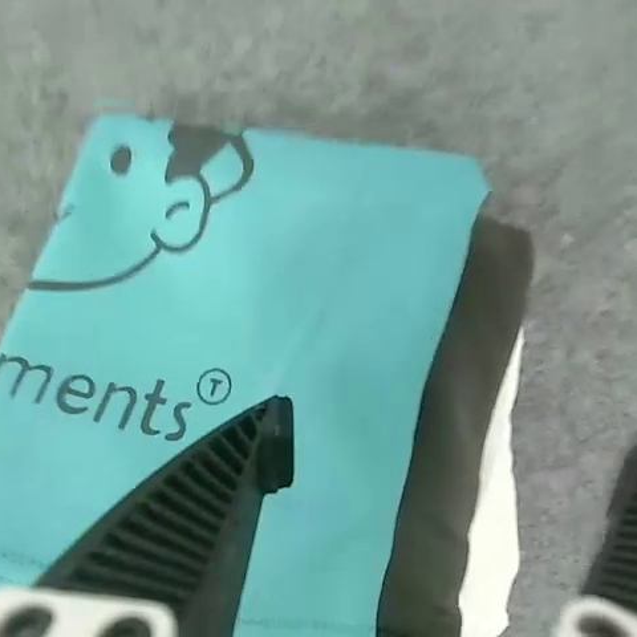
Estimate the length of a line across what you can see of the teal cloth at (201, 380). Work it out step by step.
Physical size ≈ 13.6 cm
Opposite edges: (7, 330), (411, 434)
Size in pixels = √((411 - 7)² + (434 - 330)²) = 417 px
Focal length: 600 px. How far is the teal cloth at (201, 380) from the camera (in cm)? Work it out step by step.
Depth = focal length · physical size / size in pixels = 600 · 13.6 / 417 = 19.6 cm
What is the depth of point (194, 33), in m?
0.289
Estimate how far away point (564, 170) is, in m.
0.301
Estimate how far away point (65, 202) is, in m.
0.207
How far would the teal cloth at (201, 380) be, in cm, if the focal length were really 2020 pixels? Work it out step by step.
Depth = focal length · physical size / size in pixels = 2020 · 13.6 / 417 = 65.9 cm
